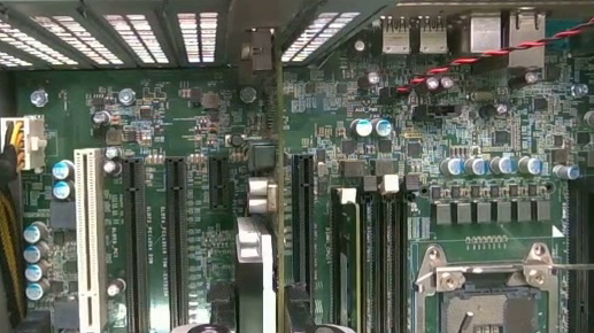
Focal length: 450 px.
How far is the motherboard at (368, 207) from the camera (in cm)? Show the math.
Physical span ≈ 27.5 cm
Edges: (22, 190), (568, 217)
Span in the image = √((568 − 22)² + (217 − 190)²) = 547 px
Depth = focal length × physical span ÷ span in the image = 450 × 27.5 ÷ 547 = 22.6 cm
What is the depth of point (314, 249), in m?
0.222
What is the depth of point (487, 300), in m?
0.228
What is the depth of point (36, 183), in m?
0.216
